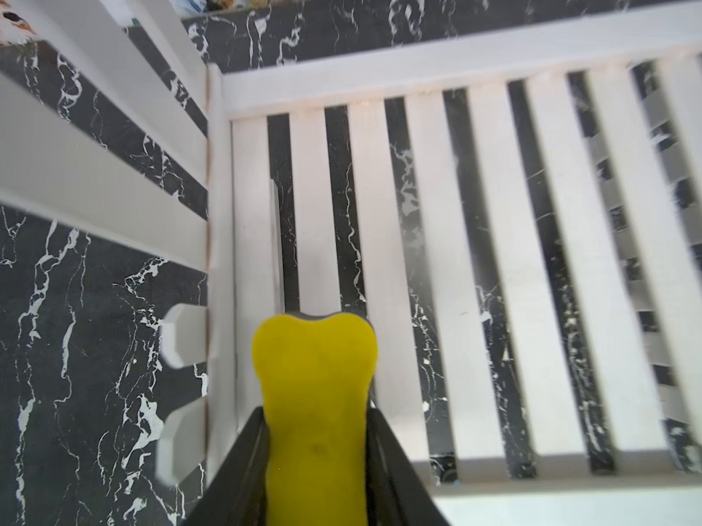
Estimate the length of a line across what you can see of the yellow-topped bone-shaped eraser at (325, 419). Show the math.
Real size ≈ 2.8 cm
Opposite edges: (265, 419), (365, 419)
Apparent size = 365 - 265 = 100 px
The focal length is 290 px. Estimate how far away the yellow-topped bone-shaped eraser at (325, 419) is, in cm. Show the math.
Distance from the camera = focal length * real size / apparent size = 290 * 2.8 / 100 = 8.1 cm
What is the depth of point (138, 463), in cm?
26.0
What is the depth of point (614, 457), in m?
0.116
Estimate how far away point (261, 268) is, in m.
0.144
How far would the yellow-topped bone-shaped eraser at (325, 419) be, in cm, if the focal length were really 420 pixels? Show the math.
Distance from the camera = focal length * real size / apparent size = 420 * 2.8 / 100 = 11.8 cm
